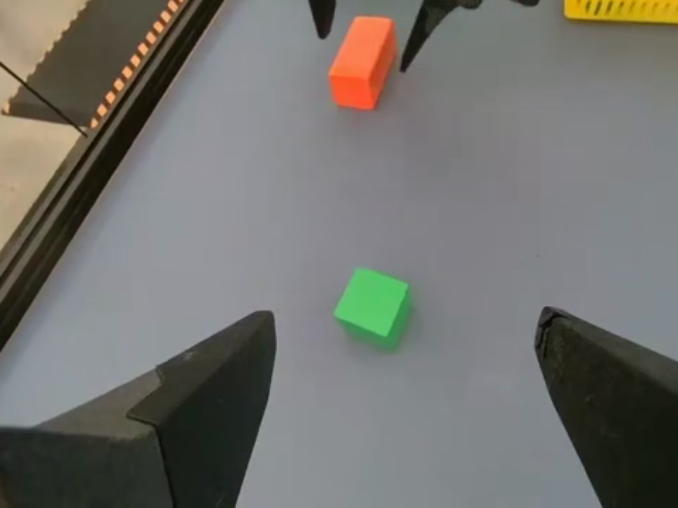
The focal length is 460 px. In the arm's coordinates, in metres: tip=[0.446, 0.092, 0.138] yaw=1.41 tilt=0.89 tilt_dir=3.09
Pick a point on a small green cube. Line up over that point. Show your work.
Small green cube: pixel (372, 305)
Spot straight below the gripper: (425, 436)
Error right in the picture: about -0.021 m
Error up in the picture: about 0.057 m
Picture right, in the arm's axes = (cos(yaw), sin(yaw)) = (cos(1.41), sin(1.41)) = (0.160, 0.987)
Picture up, in the arm's axes = (-sin(yaw), cos(yaw)) = (-0.987, 0.160)
Move = error right * picture right + error up * picture up = -0.021 * (0.160, 0.987) + 0.057 * (-0.987, 0.160) = (-0.060, -0.012) m
Goal = tip + move = (0.446, 0.092) + (-0.060, -0.012) = (0.386, 0.080) m
Length of the move = sqrt((-0.060)^2 + (-0.012)^2) = 0.061 m
Lined up before the move (within 0.02 m)? 0.061 >= 0.02, so no
